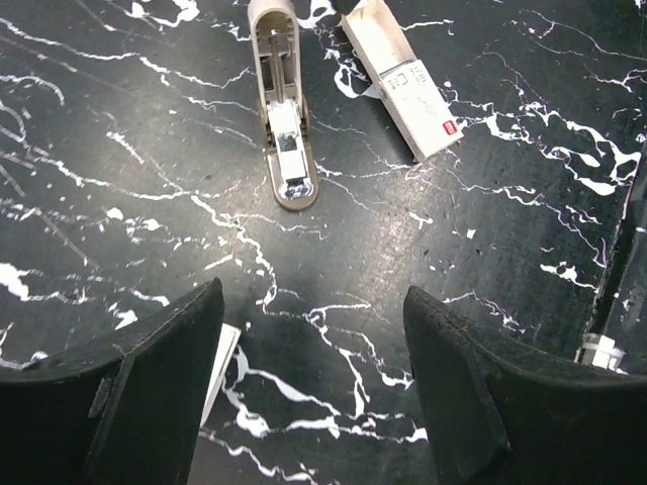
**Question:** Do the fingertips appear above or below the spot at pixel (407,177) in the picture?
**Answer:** Below

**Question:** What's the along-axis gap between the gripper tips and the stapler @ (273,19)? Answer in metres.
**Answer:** 0.110 m

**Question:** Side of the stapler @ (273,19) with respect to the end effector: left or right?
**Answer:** Left

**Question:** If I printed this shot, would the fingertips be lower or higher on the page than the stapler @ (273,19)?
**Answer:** Lower

